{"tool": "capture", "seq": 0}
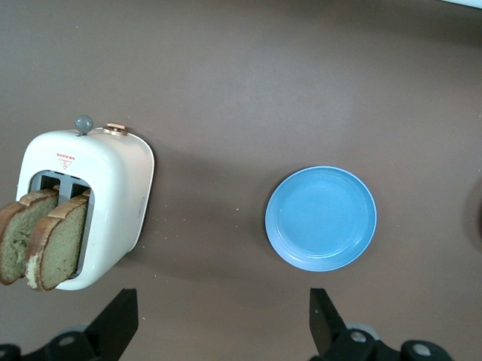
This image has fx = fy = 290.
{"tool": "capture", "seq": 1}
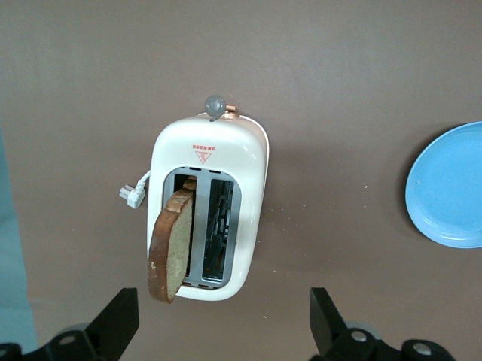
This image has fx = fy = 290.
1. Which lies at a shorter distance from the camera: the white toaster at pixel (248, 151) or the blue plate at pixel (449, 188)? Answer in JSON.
{"result": "white toaster"}
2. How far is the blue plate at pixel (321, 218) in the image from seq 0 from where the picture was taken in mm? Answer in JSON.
{"result_mm": 545}
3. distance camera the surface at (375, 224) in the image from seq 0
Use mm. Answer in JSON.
{"result_mm": 522}
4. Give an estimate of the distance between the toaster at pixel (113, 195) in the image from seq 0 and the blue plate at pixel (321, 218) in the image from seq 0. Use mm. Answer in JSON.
{"result_mm": 359}
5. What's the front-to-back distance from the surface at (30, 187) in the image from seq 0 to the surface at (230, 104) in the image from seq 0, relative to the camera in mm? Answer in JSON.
{"result_mm": 128}
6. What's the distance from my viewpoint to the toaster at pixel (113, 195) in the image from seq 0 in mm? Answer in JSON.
{"result_mm": 392}
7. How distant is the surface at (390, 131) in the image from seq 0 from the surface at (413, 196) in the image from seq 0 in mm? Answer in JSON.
{"result_mm": 130}
